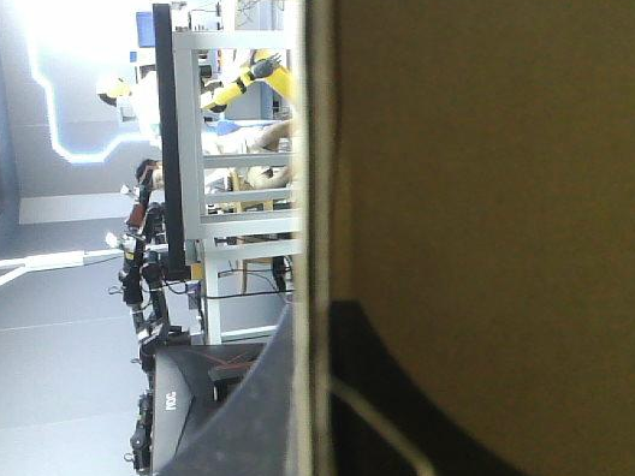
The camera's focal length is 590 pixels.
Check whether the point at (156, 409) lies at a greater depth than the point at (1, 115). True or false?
false
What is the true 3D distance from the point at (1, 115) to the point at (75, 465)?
~10.5 feet
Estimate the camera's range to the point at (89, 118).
~16.9 feet
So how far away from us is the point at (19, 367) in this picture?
~12.3 feet
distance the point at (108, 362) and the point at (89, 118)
~7.8 feet
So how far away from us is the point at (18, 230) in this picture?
~17.3 feet
